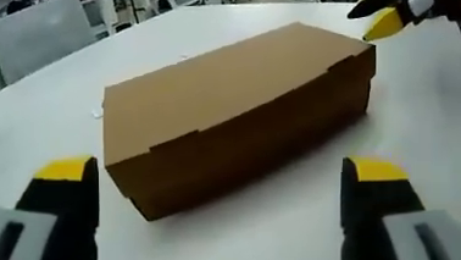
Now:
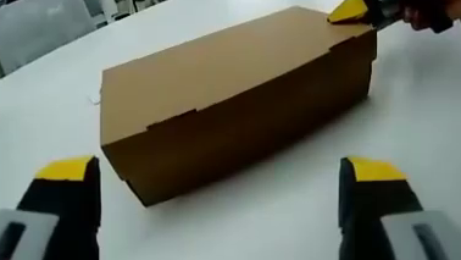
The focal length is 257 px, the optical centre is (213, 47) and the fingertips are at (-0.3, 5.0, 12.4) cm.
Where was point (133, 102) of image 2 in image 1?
[136, 122]
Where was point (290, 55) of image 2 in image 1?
[292, 74]
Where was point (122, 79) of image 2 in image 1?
[125, 97]
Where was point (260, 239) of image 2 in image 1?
[262, 250]
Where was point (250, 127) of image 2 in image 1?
[252, 145]
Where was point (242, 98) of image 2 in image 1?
[243, 121]
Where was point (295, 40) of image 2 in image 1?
[295, 62]
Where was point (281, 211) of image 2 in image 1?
[282, 223]
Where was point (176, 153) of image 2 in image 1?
[178, 172]
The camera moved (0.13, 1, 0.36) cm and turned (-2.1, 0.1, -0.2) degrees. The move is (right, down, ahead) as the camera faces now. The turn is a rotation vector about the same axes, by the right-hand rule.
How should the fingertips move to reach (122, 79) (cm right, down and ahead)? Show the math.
Same point in image 1: (125, 97)
Lens distortion: small
With the camera's turn undone = (125, 97) rotated by (2.1, -0.1, 0.2) degrees = (125, 87)
Shift in y = 87 - 79 = 8 px, too small to triangulate
Depth ≈ 26.6 cm
Right of the camera ≈ -9.9 cm
Down from the camera ≈ 3.5 cm
From the fingertips = (right, down, depth) - fingertips = (-9.9, 3.5, 26.6) - (-0.3, 5.0, 12.4) = (-9.6, -1.5, 14.2) cm
Is that point where the fingertips would close? no
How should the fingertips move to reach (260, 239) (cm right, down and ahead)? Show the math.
Same point in image 1: (262, 250)
Lens distortion: too large to triangulate
Depth ≈ 15.5 cm
Right of the camera ≈ 3.6 cm
Down from the camera ≈ 14.8 cm
From the fingertips = (right, down, depth) - fingertips = (3.6, 14.8, 15.5) - (-0.3, 5.0, 12.4) = (3.9, 9.8, 3.1) cm
Is that point where the fingertips would close? no
